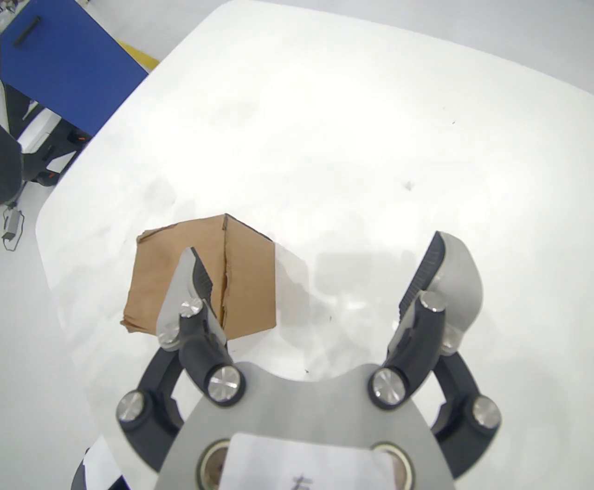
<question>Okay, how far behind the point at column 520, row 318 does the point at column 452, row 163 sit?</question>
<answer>48 millimeters.</answer>
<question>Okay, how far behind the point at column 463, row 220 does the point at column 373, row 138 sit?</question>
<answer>47 millimeters.</answer>
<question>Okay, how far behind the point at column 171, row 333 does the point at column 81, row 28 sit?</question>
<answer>673 millimeters.</answer>
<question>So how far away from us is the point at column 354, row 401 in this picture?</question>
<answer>54 millimeters.</answer>
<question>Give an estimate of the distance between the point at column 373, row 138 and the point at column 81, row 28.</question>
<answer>1296 millimeters.</answer>
